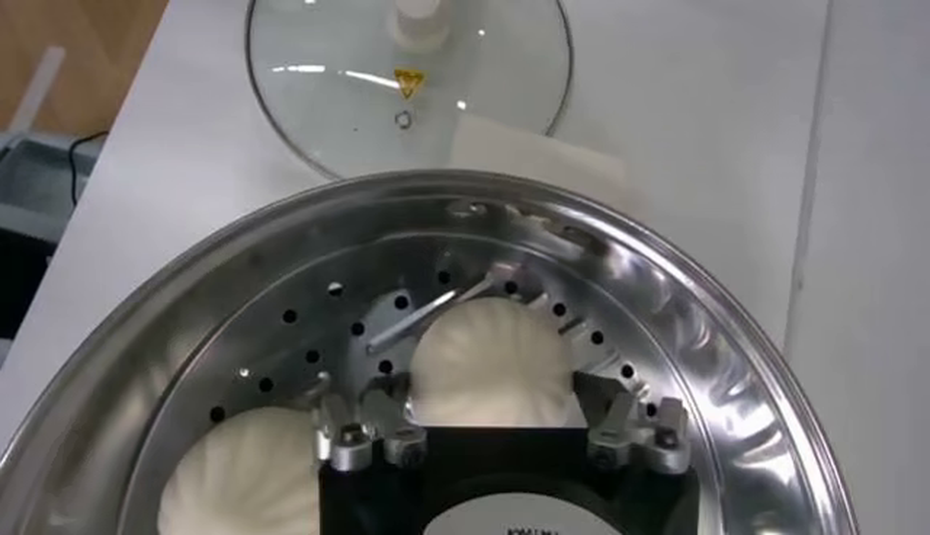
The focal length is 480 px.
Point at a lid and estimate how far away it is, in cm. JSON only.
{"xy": [369, 69], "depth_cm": 41.5}
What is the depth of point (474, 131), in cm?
21.2
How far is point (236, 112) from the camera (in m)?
0.398
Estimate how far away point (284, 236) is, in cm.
17.6
